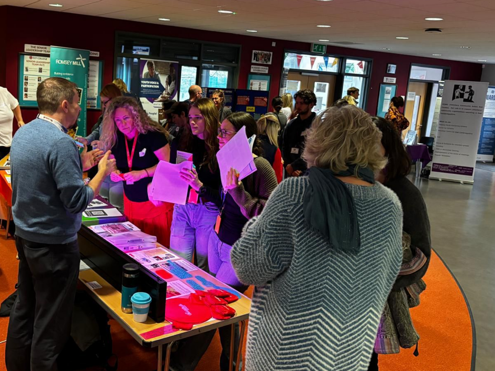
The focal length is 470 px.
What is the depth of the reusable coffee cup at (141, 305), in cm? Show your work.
Opposite edges: (143, 292), (136, 322)
Actual size ≈ 13.2 cm
Apparent size = √((143 − 136)² + (322 − 292)²) = 31 px
Depth = focal length × actual size / apparent size = 470 × 13.2 / 31 = 200.1 cm
